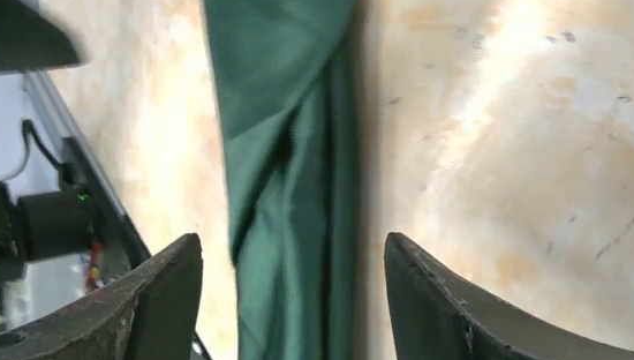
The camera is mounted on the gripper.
Query: Camera distance of the spot at pixel 12,51? [cm] Digits only.
Result: 18.1
Query: does the spot at pixel 127,163 exceed 81 centimetres in distance from the camera
Yes or no?
Result: no
Query: Quick one: the spot at pixel 596,200 or the spot at pixel 332,275, which is farther out from the camera?
Result: spot at pixel 332,275
Query: Does the spot at pixel 472,330 appear deeper in the image than the spot at pixel 586,40? Yes or no?
Result: no
